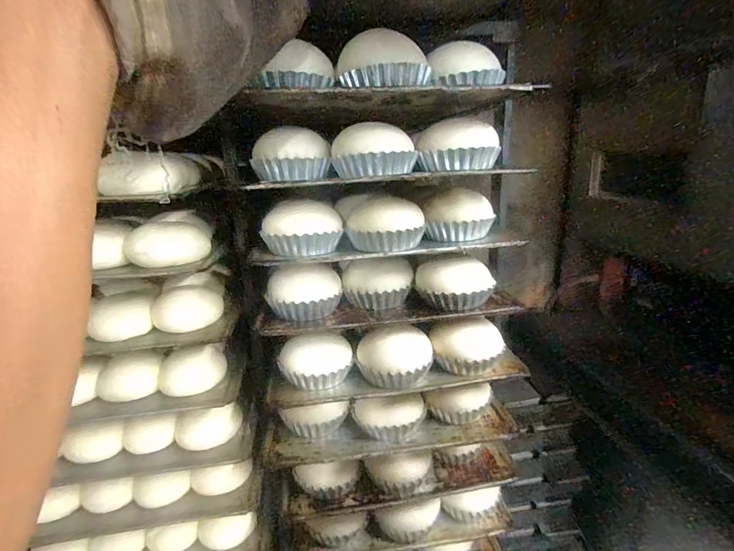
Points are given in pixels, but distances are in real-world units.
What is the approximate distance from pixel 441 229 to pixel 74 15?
41.2cm

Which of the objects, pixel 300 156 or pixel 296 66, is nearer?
pixel 296 66

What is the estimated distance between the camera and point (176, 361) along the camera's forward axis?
50.8cm

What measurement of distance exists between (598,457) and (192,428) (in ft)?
4.120

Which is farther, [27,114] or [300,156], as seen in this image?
[300,156]

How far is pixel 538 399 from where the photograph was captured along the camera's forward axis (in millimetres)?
1204

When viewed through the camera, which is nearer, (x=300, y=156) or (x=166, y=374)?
(x=300, y=156)

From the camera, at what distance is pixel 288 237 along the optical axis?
0.443 meters

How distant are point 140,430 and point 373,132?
483 mm

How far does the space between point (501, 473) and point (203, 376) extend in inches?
16.94

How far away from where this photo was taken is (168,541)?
561 mm

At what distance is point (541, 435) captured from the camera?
1.303 m

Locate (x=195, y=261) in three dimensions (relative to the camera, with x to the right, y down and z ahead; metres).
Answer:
(-0.192, -0.015, 0.441)

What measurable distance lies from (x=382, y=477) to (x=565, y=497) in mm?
1103

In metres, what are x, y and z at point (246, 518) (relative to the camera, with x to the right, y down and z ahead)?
(-0.177, 0.356, 0.577)

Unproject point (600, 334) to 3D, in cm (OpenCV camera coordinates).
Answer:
(60.7, 15.4, 102.3)

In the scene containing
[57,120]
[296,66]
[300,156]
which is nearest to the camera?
[57,120]

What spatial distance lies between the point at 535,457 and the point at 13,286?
1.505 meters

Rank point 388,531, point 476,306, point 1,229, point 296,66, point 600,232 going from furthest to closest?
1. point 600,232
2. point 388,531
3. point 476,306
4. point 296,66
5. point 1,229

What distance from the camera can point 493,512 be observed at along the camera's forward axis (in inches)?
23.03

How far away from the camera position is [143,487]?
542 millimetres

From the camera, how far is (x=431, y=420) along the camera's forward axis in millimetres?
558

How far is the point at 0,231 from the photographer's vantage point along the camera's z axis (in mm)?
121
